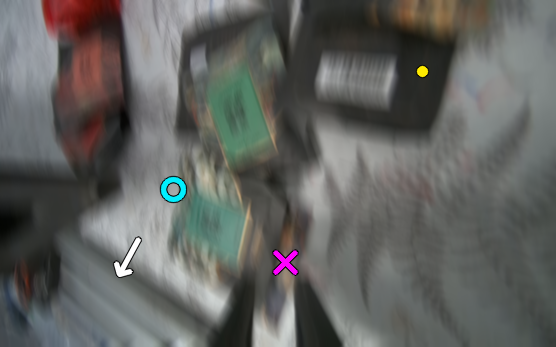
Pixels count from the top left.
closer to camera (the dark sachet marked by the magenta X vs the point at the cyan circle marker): the dark sachet marked by the magenta X
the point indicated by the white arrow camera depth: 19.6 centimetres
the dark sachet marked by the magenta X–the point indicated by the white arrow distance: 18.2 centimetres
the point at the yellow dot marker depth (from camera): 9.0 centimetres
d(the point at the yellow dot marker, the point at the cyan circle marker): 17.7 centimetres
